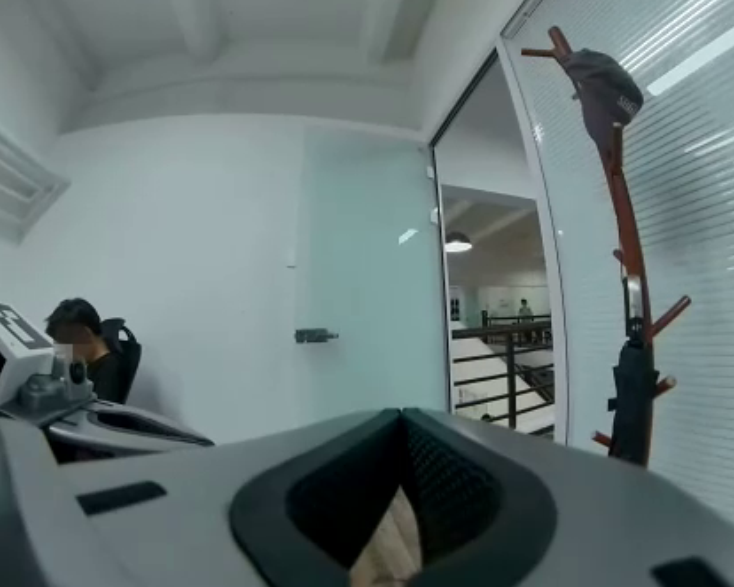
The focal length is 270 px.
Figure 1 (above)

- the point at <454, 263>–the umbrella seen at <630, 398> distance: 339 centimetres
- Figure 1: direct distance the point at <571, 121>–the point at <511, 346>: 180 centimetres
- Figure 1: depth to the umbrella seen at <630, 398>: 26 centimetres
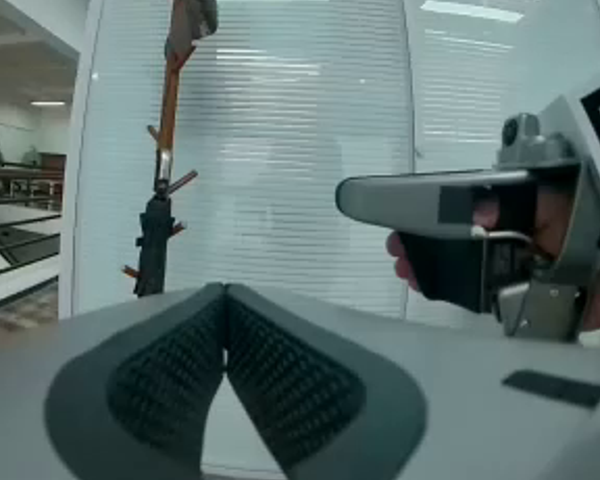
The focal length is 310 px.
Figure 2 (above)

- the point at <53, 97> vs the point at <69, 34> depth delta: 42 centimetres
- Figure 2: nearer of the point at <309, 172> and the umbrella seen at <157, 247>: The umbrella seen at <157, 247>
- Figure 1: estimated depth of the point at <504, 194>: 204 centimetres
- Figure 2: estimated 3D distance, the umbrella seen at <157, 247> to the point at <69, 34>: 251 centimetres
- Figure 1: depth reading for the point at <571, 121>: 59 centimetres
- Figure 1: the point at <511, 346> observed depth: 200 centimetres
